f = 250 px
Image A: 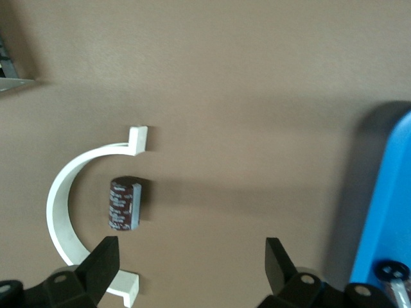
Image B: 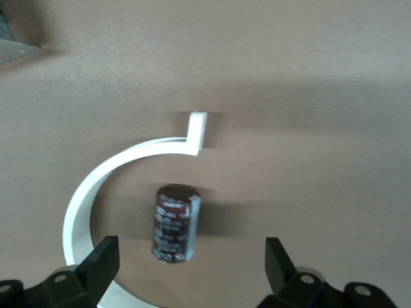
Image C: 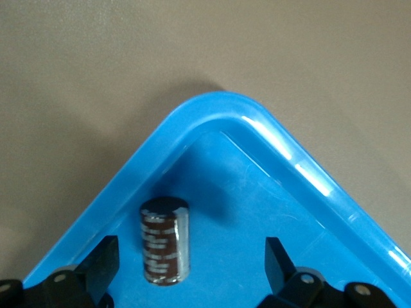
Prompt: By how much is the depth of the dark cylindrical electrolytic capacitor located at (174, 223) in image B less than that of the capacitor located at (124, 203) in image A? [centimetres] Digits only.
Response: 7

